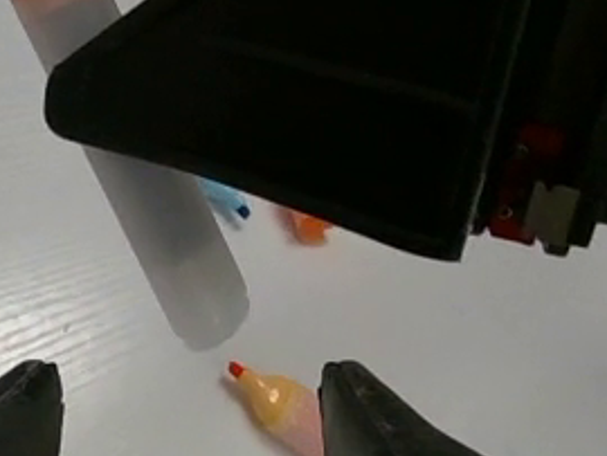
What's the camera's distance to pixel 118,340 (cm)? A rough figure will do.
~32 cm.
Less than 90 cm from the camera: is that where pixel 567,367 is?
Yes.
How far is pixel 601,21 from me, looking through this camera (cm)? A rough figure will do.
~13 cm.
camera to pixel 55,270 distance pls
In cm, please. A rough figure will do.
~32 cm.
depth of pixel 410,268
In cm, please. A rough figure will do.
~43 cm.
